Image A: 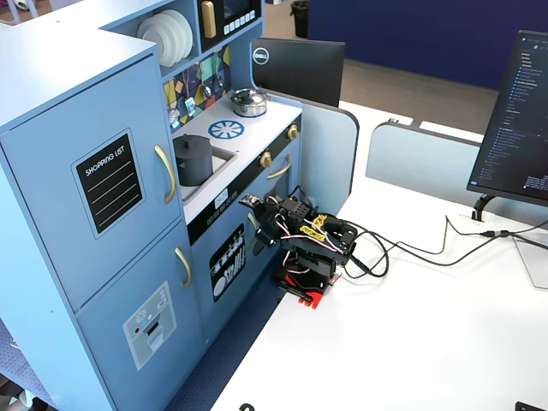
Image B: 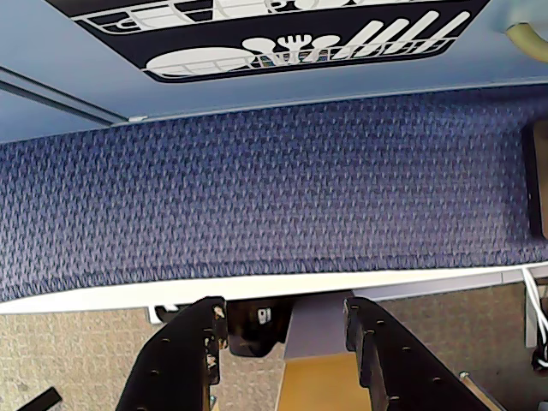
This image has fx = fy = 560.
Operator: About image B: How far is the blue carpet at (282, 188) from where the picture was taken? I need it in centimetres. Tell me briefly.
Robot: 28.8 centimeters.
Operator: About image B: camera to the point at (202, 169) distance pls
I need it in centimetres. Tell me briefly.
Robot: Depth: 28.8 centimeters.
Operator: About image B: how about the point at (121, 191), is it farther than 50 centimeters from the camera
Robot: No
